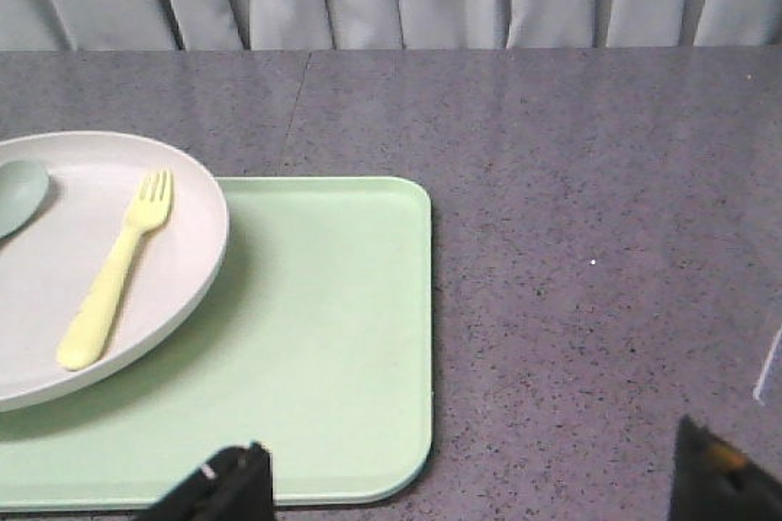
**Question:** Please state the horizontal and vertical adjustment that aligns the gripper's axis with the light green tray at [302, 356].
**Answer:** Left 0.091 meters, down 0.104 meters.

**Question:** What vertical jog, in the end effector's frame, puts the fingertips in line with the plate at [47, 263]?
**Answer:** Down 0.072 meters.

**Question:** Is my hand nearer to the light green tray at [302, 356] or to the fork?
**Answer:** The light green tray.

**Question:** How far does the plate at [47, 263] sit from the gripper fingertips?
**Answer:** About 0.441 meters.

